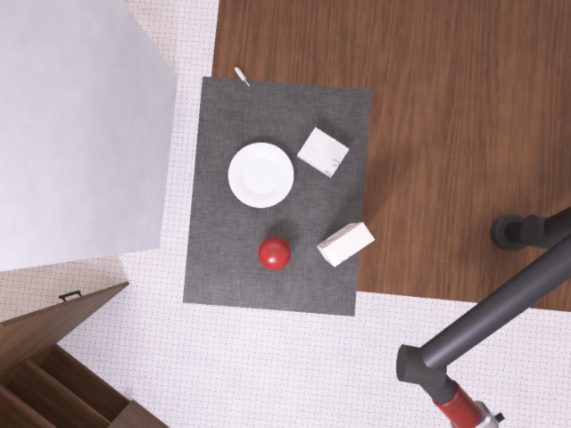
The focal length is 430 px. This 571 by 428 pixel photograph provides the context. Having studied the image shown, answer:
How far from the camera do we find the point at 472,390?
6.009 ft

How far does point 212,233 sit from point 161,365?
111.4cm

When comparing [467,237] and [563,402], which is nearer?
[467,237]

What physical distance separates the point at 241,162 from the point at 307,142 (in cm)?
15.3

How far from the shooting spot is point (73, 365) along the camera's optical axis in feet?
5.994

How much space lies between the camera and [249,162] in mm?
970

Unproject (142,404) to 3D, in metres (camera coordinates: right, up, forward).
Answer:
(-0.603, -0.803, 1.831)

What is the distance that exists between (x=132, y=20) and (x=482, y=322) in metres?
1.270

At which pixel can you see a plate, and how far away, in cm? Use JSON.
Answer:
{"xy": [260, 175], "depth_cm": 96.9}

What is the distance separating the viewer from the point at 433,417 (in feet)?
5.996

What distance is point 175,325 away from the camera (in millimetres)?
1843

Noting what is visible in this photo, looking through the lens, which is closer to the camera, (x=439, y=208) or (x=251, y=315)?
(x=439, y=208)

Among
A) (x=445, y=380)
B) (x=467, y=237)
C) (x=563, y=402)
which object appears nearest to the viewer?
(x=445, y=380)

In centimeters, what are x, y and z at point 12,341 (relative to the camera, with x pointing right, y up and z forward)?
(-76.3, -35.6, 121.6)

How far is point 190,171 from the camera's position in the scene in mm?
1868

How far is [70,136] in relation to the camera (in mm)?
1033

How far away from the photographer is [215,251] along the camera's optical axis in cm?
96.6

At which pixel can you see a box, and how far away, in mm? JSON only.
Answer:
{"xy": [323, 152], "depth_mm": 947}

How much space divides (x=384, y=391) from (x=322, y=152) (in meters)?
1.296
